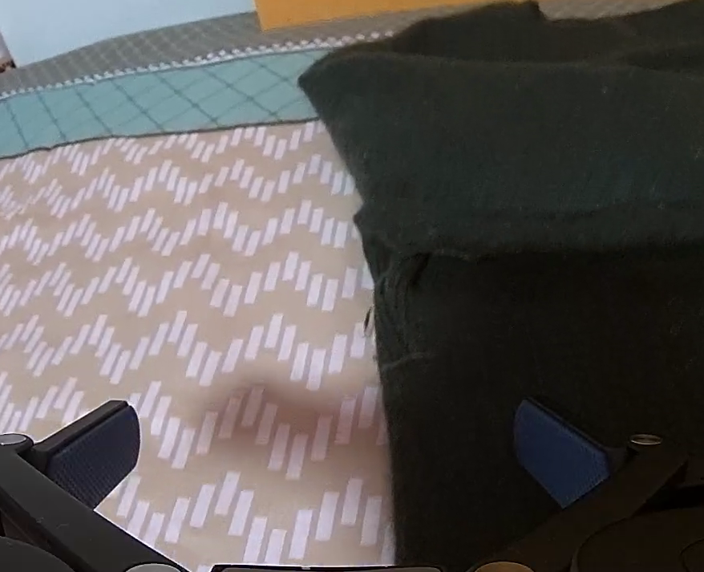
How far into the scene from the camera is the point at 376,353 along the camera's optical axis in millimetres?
208

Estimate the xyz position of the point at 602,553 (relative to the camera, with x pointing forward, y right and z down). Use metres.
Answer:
(0.063, 0.031, 0.033)

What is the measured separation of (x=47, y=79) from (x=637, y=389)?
480 mm

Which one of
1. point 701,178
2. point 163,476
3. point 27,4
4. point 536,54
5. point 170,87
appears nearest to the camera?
point 163,476

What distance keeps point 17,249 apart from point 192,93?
14.8 cm

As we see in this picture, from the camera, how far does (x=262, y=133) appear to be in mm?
315

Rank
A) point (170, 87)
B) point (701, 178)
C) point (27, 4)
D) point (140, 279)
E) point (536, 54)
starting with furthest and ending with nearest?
1. point (27, 4)
2. point (170, 87)
3. point (536, 54)
4. point (140, 279)
5. point (701, 178)

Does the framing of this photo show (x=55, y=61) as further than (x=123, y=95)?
Yes

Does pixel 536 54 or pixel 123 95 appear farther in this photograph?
pixel 123 95

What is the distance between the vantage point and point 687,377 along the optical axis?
173mm

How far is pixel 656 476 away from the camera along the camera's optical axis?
3.35 inches

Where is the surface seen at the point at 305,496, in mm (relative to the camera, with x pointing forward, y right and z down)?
(176, -14, 65)

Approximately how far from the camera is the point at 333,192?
27.2cm

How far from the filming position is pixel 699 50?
0.27 metres

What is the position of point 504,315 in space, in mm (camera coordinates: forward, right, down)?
(205, 54, 11)

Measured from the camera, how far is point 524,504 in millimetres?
158

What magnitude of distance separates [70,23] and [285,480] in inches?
18.26

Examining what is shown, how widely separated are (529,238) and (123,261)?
0.18 meters

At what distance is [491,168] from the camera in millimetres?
241

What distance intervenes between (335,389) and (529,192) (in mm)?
110

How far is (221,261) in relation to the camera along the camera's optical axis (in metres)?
0.25

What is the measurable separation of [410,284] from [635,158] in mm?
112

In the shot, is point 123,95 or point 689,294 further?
point 123,95
